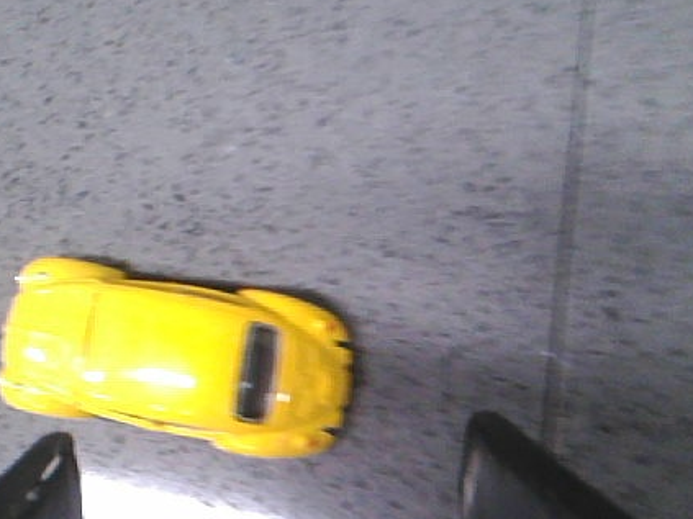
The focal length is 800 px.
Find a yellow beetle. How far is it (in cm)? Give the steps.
Pixel: (241, 369)
Endpoints: (3, 330), (349, 388)
Apparent size = √((349 − 3)² + (388 − 330)²) = 351 px
Physical size ≈ 10.3 cm
Distance = focal length × physical size ÷ apparent size = 800 × 10.3 ÷ 351 = 23.5 cm
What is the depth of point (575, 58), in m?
0.245
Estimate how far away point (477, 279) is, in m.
0.238
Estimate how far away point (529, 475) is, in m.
0.094
